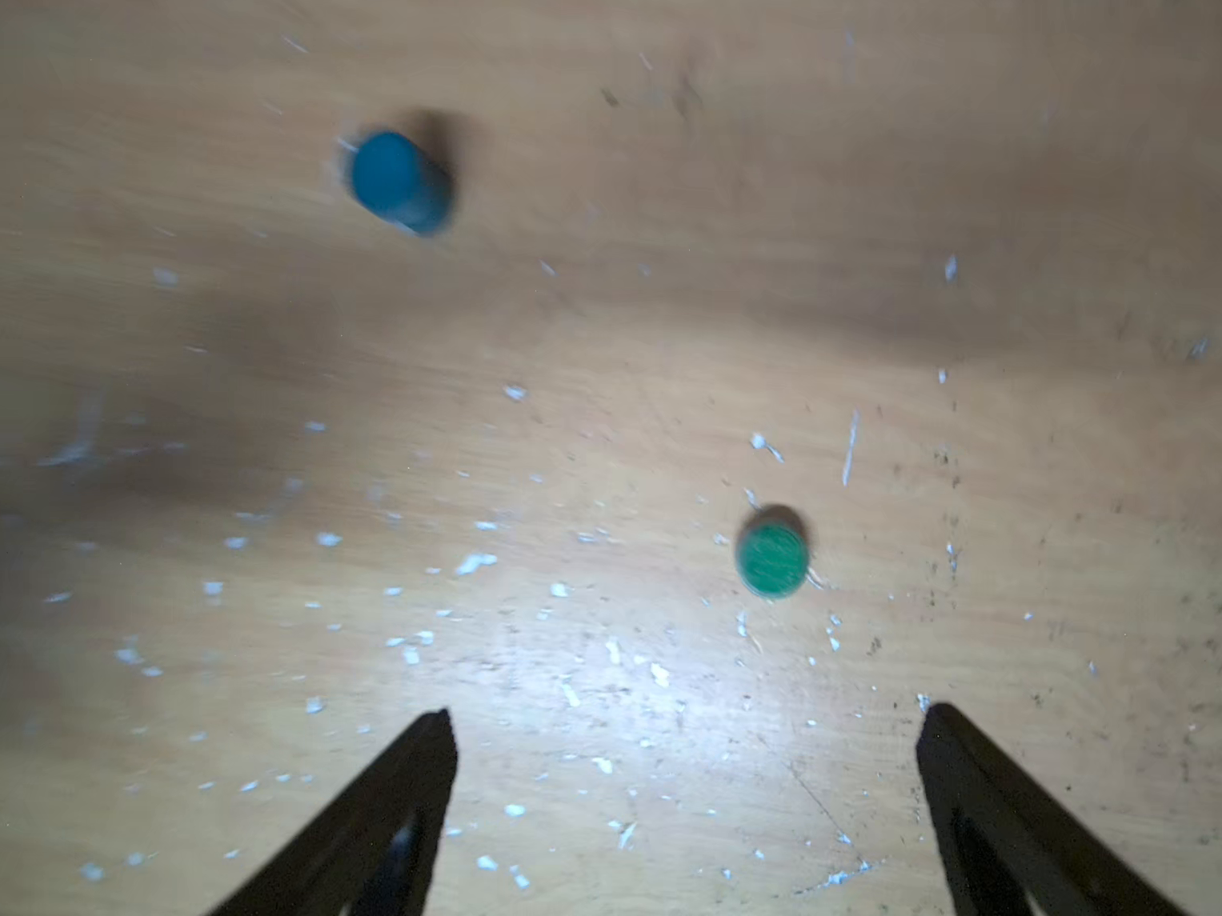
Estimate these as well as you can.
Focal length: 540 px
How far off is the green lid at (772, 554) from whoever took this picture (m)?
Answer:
~0.235 meters
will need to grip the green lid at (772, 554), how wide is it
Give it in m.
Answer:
~0.031 meters
